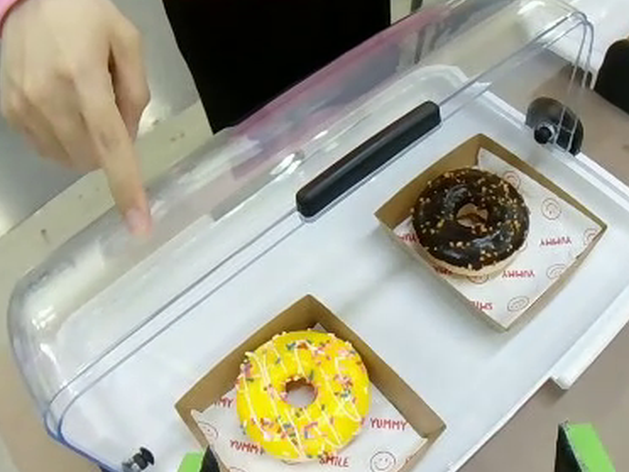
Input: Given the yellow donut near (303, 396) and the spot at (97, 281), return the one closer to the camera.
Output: The spot at (97, 281).
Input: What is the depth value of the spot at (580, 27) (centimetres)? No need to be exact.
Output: 39cm.
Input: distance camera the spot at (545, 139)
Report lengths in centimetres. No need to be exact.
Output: 49cm.
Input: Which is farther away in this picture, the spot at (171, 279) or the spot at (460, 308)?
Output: The spot at (460, 308).
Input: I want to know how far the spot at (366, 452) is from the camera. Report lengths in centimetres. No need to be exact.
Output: 41cm.
